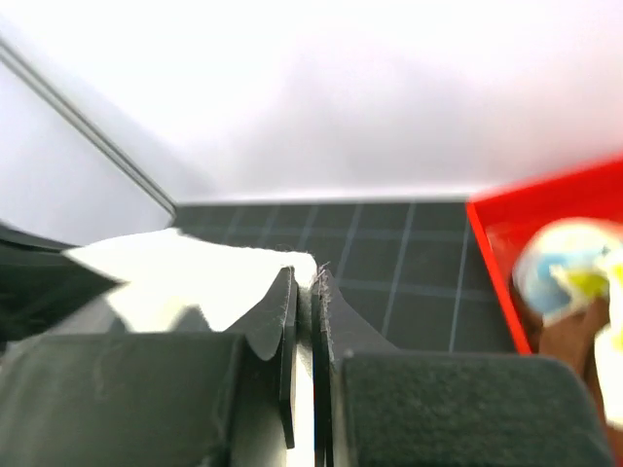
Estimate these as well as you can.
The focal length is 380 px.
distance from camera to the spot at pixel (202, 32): 58.4 centimetres
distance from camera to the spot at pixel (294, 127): 69.8 centimetres
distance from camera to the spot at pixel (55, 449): 2.9 centimetres
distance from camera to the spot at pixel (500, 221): 61.4 centimetres
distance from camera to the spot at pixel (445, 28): 47.8 centimetres
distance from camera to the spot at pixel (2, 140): 74.4 centimetres
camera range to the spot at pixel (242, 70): 62.4 centimetres
